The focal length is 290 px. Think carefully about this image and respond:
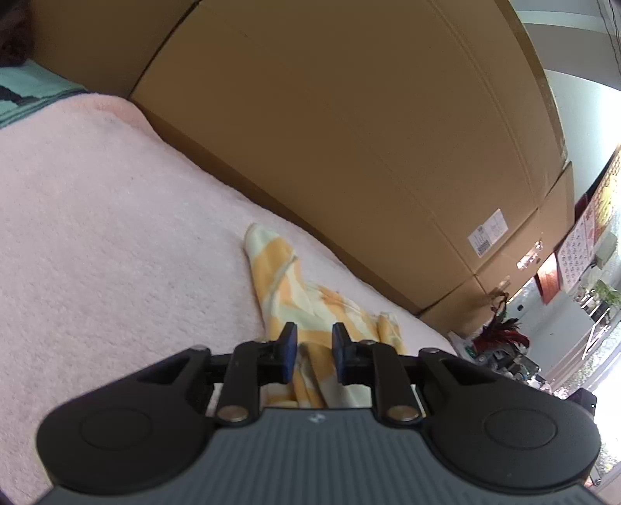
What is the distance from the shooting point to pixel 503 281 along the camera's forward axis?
0.649 meters

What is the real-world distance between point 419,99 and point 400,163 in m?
0.099

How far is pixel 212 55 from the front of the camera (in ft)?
0.836

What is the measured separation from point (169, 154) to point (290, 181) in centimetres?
16.5

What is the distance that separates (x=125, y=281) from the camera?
5.52 inches

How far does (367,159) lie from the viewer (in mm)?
377

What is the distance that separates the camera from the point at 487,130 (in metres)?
0.376

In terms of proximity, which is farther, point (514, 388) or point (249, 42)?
point (249, 42)

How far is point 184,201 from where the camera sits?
0.821 ft

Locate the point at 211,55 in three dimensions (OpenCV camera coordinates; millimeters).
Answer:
(-123, -232, 255)

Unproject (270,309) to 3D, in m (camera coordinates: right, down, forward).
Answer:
(-0.035, 0.035, 0.201)

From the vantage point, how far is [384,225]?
1.488 ft

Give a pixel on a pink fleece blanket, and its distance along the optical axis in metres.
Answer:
(117, 233), 0.158 metres

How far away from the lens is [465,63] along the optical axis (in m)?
0.304

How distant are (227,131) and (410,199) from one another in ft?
0.934

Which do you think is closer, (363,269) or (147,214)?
(147,214)

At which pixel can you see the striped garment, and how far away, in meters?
(295,287), 0.244 meters

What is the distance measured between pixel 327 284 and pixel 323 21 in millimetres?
323

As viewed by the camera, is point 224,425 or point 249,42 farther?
point 249,42
